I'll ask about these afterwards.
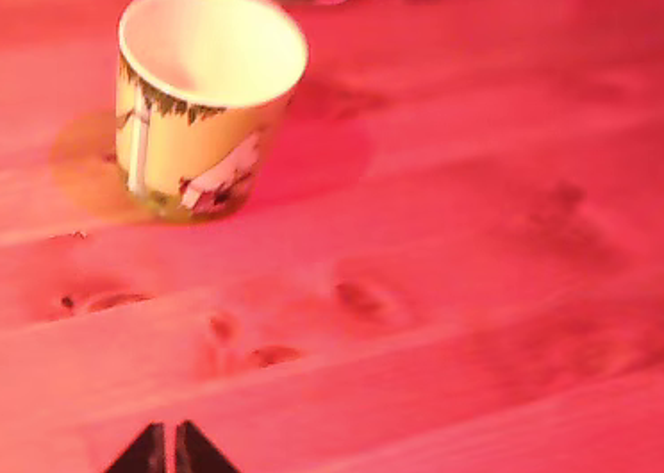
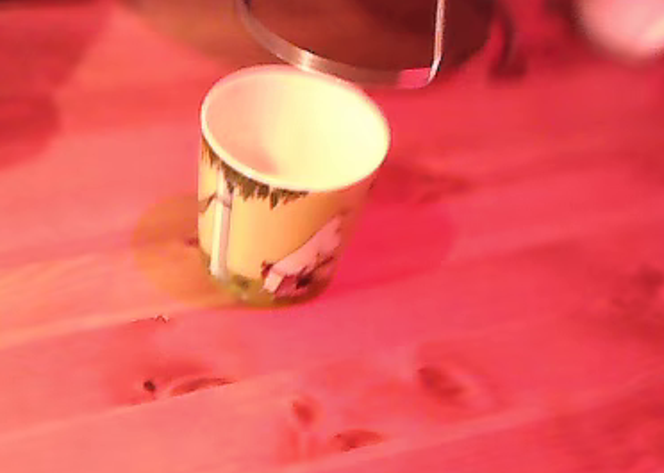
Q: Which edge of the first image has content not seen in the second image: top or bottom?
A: bottom
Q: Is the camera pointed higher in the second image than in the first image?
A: yes
